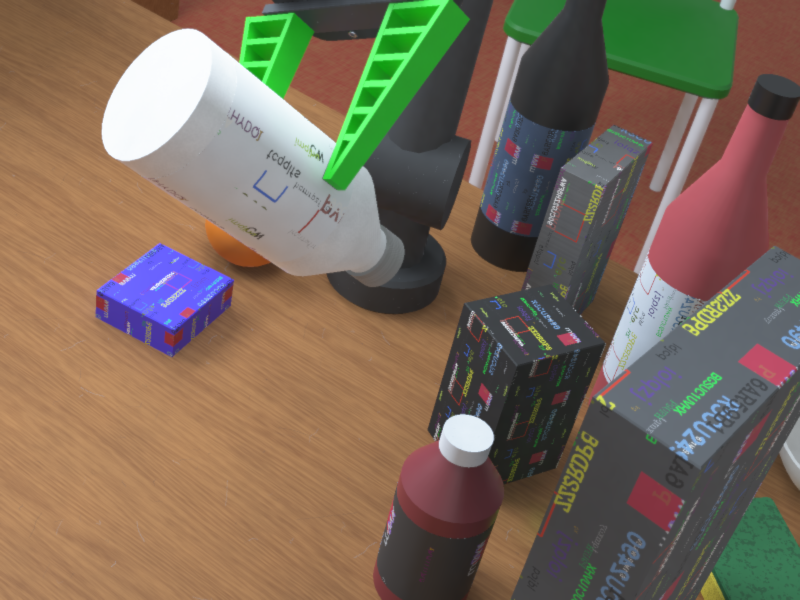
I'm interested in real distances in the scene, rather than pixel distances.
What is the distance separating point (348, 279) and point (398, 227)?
0.205 feet

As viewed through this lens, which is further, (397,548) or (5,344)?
(5,344)

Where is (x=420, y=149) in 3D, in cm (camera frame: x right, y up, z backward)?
(1.6, 11.7, -89.9)

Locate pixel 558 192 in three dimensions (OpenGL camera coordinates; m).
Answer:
(0.122, 0.082, -0.891)

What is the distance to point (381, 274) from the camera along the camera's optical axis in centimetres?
58.5

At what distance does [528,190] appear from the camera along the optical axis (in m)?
1.000

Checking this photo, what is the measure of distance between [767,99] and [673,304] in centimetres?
15.9

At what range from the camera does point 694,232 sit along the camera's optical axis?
79.2cm

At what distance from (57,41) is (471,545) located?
0.780 m

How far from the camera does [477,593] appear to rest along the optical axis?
76.6cm

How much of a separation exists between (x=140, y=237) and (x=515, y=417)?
38.2 centimetres

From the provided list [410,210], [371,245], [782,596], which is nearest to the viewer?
[371,245]

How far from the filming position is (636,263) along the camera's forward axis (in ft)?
8.054

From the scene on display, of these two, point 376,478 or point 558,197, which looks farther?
point 558,197

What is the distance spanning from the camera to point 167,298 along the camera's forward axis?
0.891 meters

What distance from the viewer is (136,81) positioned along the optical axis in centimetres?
50.0

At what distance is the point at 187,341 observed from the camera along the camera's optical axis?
2.937 ft
